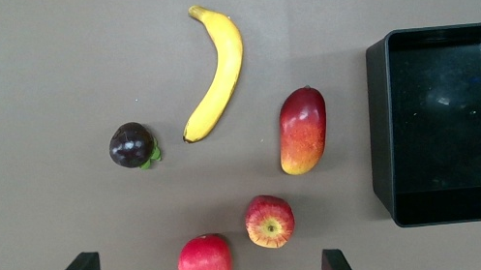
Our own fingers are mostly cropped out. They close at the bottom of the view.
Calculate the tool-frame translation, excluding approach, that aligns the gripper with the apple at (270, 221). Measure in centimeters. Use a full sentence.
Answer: To center the apple at (270, 221) on the tool axis, the gripper moves 5.4 cm to the right and 10.5 cm down.
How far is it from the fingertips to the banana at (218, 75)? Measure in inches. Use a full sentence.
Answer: The banana at (218, 75) sits 14.3 in from the gripper's fingertips.
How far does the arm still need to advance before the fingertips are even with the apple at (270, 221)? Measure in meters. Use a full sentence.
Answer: The fingertips would draw level with the apple at (270, 221) after a forward move of 0.327 m.
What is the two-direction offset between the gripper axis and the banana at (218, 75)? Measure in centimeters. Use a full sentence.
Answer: The alignment correction needed for the banana at (218, 75) in the gripper frame is 1.6 cm to the left and 8.8 cm up.
